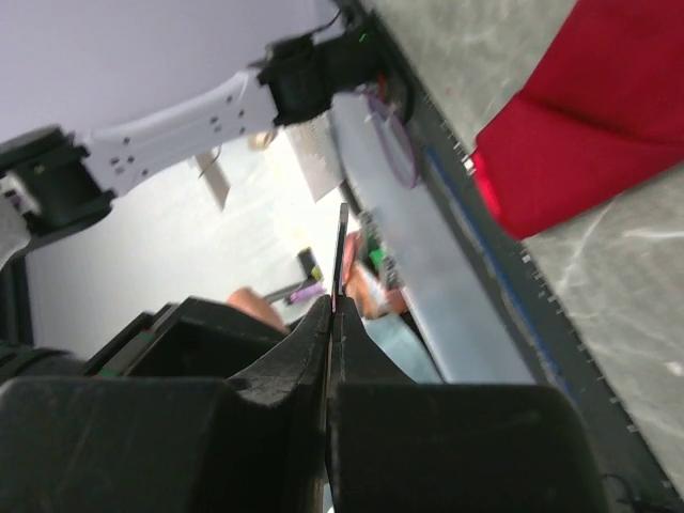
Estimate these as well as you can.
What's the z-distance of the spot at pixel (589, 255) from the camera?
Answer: About 0.271 meters from the camera.
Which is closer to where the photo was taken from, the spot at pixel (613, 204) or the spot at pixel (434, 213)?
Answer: The spot at pixel (613, 204) is closer.
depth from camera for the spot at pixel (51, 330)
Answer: Maybe 2.562 meters.
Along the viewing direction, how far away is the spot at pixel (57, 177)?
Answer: 0.383 meters.
